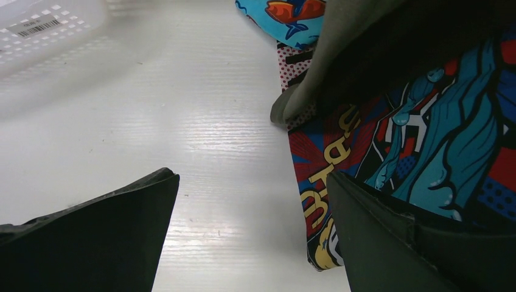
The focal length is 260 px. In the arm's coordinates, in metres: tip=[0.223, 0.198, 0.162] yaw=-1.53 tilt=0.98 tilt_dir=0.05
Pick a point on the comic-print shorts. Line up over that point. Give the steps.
Comic-print shorts: pixel (426, 151)
Going straight down, the gripper lands at: (253, 175)
Gap right in the image: about 0.095 m
Gap up in the image: about 0.014 m
Image right, in the arm's axes = (cos(yaw), sin(yaw)) = (cos(-1.53), sin(-1.53)) = (0.041, -0.999)
Image up, in the arm's axes = (-sin(yaw), cos(yaw)) = (0.999, 0.041)
Move = gap right * image right + gap up * image up = 0.095 * (0.041, -0.999) + 0.014 * (0.999, 0.041) = (0.018, -0.094) m
Target = tip + move = (0.223, 0.198) + (0.018, -0.094) = (0.241, 0.104) m
Length of the move = sqrt(0.018^2 + (-0.094)^2) = 0.096 m
Lined up before the move (within 0.02 m)? 0.096 >= 0.02, so no
